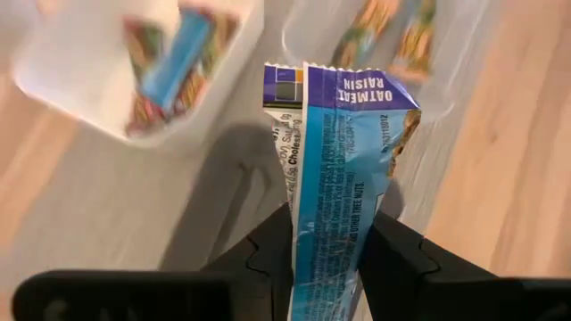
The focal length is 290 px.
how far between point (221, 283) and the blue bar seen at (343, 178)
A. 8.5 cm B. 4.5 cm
B
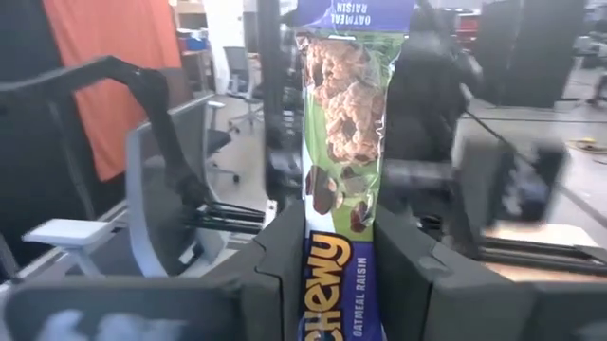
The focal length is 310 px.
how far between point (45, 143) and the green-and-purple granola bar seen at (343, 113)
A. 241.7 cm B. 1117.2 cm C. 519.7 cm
A
